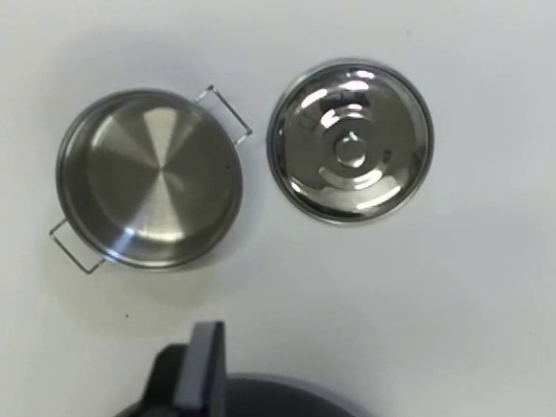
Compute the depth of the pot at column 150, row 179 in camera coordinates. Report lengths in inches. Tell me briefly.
About 16.1 inches from the camera.
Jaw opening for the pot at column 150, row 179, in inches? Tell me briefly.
Something like 4.2 inches.
